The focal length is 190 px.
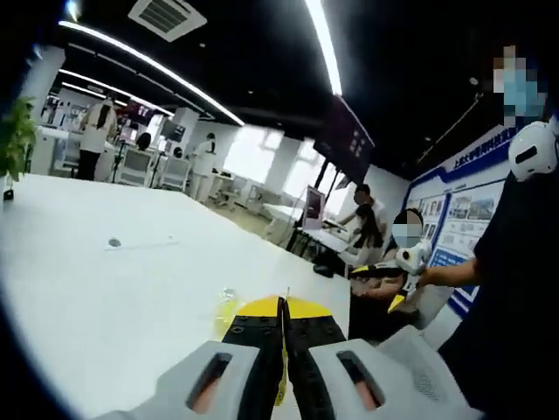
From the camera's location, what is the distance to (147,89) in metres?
3.984

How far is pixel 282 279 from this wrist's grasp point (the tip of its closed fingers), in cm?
49.6

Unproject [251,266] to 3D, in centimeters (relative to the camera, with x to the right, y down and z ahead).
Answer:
(-10.6, 18.6, 59.2)

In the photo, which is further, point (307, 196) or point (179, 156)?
point (179, 156)

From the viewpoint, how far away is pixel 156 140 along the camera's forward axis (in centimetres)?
522.9

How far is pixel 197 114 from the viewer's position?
5645 mm

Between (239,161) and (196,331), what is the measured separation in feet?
18.717

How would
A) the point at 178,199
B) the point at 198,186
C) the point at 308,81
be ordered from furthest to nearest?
the point at 198,186, the point at 308,81, the point at 178,199

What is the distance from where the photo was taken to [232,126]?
18.796ft

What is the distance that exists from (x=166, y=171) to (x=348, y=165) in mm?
2796

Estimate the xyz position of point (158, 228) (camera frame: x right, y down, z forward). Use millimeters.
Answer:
(-429, 63, 532)

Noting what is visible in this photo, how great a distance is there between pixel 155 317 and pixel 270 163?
529.2cm

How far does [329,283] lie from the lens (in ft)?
2.269

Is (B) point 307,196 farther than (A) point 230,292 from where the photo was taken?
Yes

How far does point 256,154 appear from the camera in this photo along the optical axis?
17.782 feet

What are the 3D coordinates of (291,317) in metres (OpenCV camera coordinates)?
(0.004, 0.050, 0.076)

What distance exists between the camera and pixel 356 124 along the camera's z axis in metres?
0.947

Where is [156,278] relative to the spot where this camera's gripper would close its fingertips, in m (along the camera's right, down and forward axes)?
(-0.274, 0.099, 0.192)

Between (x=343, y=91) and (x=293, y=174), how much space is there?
3.096 meters

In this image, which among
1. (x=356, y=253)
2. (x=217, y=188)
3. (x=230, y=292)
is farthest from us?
(x=217, y=188)

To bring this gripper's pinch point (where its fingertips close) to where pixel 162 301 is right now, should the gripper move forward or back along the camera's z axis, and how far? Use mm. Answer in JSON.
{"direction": "forward", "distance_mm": 141}

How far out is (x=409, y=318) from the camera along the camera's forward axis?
0.770 m

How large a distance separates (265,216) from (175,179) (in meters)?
2.822

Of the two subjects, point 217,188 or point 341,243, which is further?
point 217,188

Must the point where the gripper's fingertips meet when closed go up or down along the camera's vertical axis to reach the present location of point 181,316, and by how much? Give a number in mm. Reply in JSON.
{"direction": "down", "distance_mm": 142}

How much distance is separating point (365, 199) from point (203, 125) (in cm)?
648.8

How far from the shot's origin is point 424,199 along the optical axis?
268.9cm
